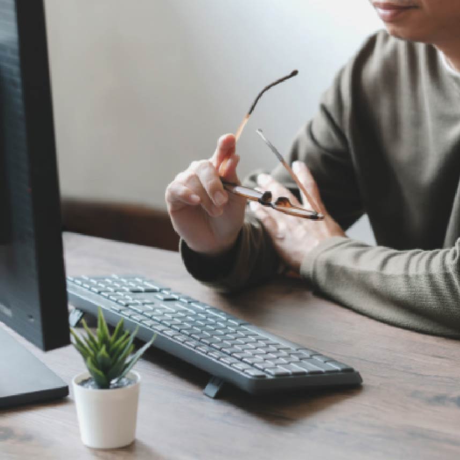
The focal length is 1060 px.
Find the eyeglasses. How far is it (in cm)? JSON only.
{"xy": [267, 195], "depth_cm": 116.4}
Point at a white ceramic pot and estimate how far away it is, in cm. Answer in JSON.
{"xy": [106, 413], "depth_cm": 88.7}
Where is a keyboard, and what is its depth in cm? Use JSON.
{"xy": [208, 336], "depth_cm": 106.8}
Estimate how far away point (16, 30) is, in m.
0.87
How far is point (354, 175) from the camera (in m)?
1.69
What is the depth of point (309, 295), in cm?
134.7
